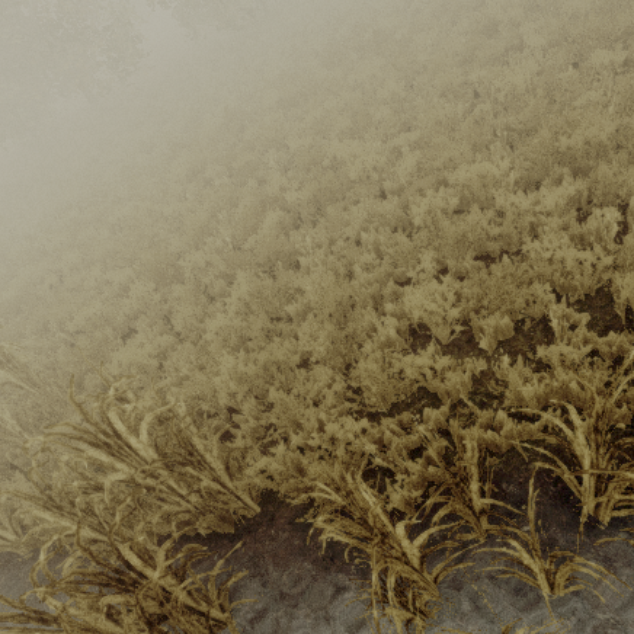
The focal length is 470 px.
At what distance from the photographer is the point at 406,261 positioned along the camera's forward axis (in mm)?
5997

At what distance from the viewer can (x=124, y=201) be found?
1294cm

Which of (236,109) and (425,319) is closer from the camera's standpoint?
(425,319)

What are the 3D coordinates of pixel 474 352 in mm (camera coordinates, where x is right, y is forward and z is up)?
(1646, 4743, -381)

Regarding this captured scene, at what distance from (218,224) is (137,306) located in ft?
8.44

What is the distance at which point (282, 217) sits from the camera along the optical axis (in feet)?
26.9

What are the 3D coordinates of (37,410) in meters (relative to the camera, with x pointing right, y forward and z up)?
(-3.88, 6.60, -1.33)

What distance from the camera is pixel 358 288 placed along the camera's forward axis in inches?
232

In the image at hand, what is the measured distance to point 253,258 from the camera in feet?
25.2

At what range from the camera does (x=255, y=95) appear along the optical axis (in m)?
14.8

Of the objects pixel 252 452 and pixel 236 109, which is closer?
pixel 252 452

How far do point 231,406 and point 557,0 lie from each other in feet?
34.7

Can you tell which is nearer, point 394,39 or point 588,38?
point 588,38

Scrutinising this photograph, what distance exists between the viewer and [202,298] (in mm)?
7004

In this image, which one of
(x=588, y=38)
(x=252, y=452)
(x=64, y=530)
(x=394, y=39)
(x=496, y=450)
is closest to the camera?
(x=64, y=530)

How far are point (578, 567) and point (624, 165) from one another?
16.3ft

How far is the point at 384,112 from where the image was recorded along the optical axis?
9454 millimetres

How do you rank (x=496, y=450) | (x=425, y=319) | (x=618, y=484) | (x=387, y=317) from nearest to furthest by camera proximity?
(x=618, y=484) < (x=496, y=450) < (x=425, y=319) < (x=387, y=317)

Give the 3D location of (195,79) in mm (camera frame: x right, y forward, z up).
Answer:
(-4860, 19786, 9551)

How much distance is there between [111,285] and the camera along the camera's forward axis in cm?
955

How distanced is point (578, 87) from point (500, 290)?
14.1ft

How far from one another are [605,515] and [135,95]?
25.3 metres

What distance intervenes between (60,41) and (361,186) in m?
19.7
